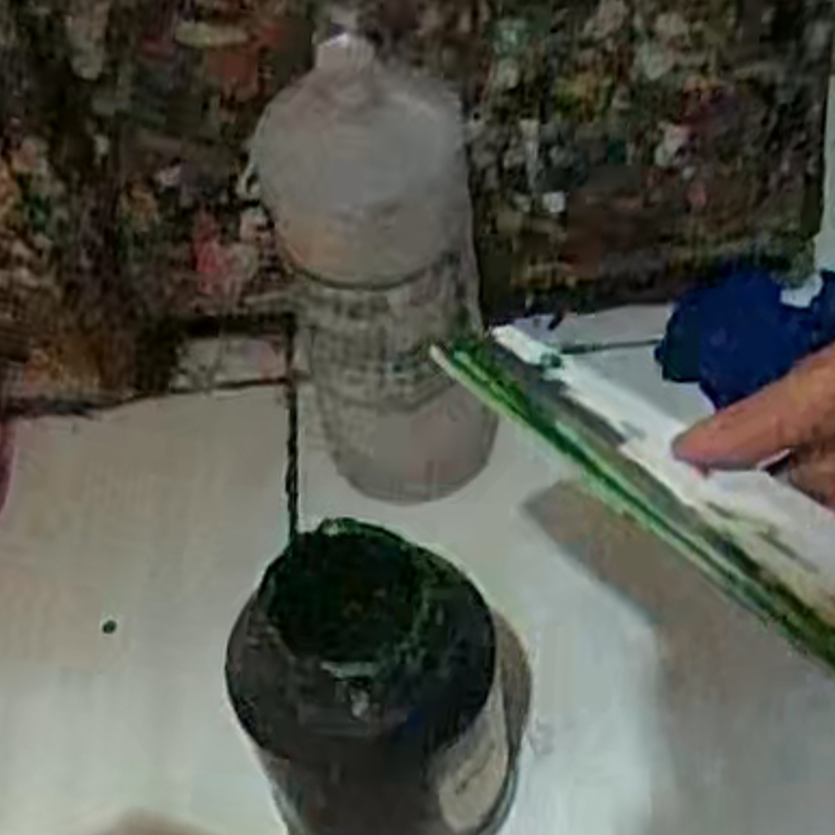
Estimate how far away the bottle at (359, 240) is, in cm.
63.8
